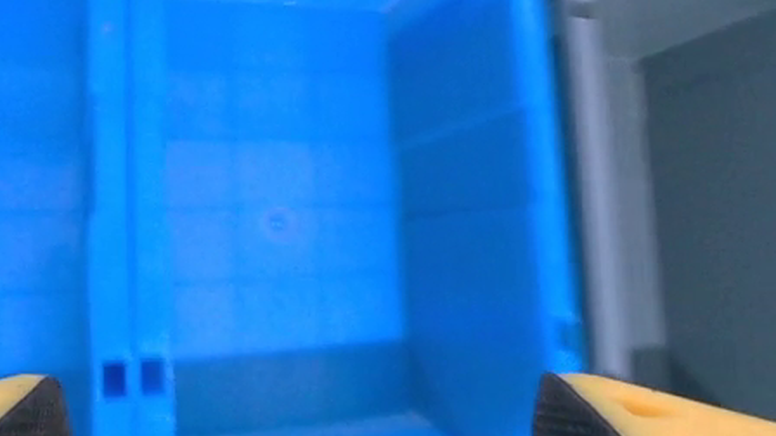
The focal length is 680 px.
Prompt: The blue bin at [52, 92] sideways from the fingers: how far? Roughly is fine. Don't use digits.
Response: Eleven centimetres left.

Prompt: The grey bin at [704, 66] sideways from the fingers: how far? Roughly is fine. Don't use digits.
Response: Twenty-two centimetres right.

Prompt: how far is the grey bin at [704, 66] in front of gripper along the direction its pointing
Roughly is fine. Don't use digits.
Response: Twenty-eight centimetres.

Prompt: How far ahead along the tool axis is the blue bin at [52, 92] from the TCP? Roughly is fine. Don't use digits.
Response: Twenty-two centimetres.

